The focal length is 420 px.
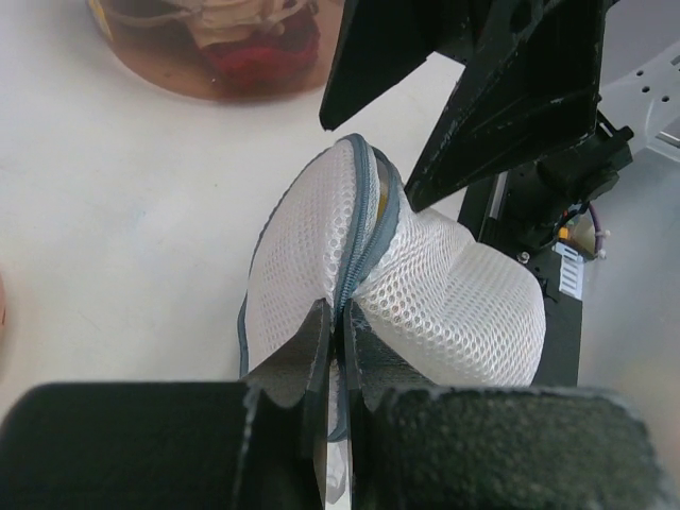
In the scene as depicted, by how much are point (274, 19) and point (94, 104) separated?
22.7 cm

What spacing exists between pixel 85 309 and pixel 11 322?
0.053 metres

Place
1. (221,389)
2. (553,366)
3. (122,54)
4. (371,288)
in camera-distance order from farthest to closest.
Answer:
(122,54) > (553,366) > (371,288) > (221,389)

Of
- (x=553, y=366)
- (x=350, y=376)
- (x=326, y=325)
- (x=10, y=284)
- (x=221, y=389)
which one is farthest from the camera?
(x=553, y=366)

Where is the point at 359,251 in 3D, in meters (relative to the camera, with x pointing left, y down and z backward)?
(-0.006, -0.004, -0.153)

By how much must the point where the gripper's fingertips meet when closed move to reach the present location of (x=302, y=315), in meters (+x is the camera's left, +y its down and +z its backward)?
(0.014, 0.004, -0.013)

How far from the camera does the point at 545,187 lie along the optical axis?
462 mm

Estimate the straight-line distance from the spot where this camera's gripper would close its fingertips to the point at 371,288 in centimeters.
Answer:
1.5

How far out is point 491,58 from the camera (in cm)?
14.6

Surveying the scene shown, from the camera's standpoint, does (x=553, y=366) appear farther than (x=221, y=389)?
Yes

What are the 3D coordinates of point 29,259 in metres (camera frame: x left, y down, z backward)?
(0.275, -0.002, -0.362)

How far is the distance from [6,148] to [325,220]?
0.420m

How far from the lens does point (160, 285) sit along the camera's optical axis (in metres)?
0.377

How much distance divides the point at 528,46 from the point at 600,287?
0.438m

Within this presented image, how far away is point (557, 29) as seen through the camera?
0.150m

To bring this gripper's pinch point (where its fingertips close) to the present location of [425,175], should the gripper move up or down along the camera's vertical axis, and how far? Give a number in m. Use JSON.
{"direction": "up", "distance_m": 0.052}

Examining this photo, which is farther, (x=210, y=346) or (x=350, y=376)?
(x=210, y=346)

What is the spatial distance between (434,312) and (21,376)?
12.94 inches

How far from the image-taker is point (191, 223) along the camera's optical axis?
415mm

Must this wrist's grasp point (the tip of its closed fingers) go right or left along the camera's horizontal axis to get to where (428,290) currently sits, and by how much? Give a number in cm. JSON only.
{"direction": "right", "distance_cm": 3.7}

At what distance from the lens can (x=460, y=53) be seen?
227 mm

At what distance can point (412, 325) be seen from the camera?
158 mm

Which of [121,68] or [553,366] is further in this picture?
[121,68]

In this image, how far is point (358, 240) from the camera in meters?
0.154

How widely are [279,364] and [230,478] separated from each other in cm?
5.7

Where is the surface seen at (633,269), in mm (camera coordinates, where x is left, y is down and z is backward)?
(-370, 10, -524)

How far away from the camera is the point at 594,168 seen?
1.329 ft
